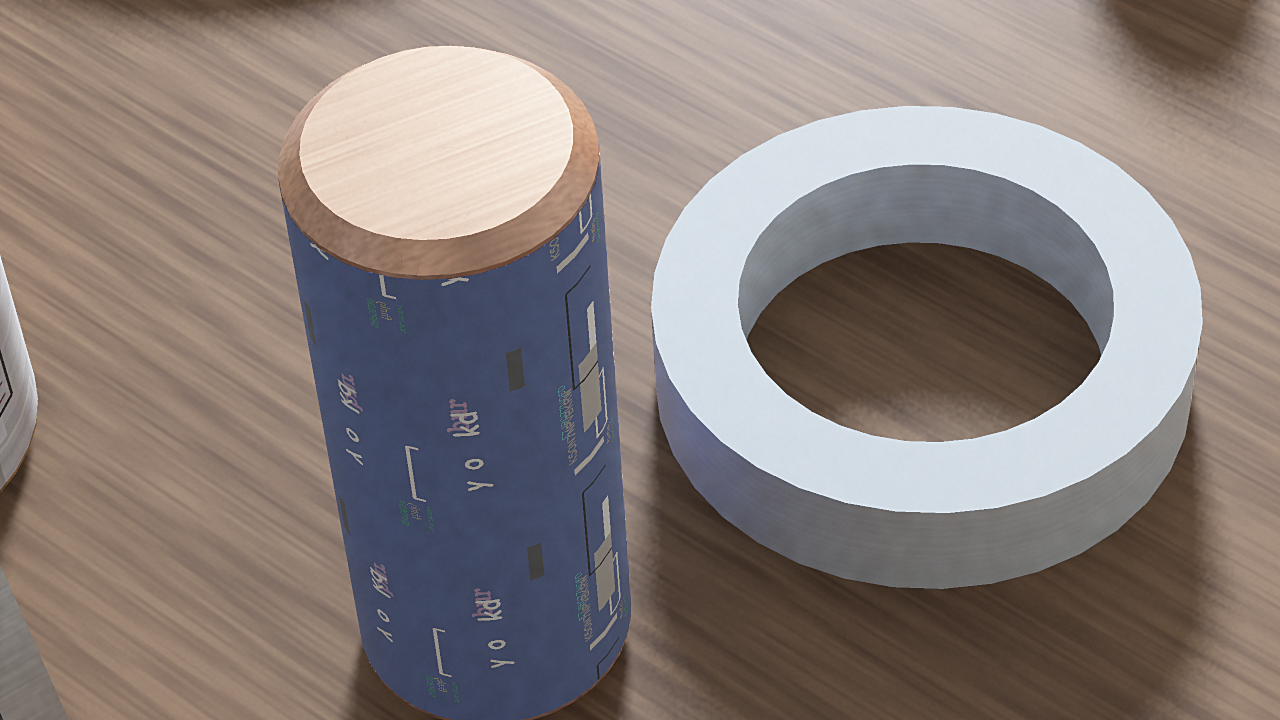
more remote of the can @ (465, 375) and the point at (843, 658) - the point at (843, 658)
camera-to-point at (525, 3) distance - 0.731 m
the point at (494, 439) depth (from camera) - 0.529 m
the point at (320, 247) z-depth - 0.503 m
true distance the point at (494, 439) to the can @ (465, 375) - 0.018 m
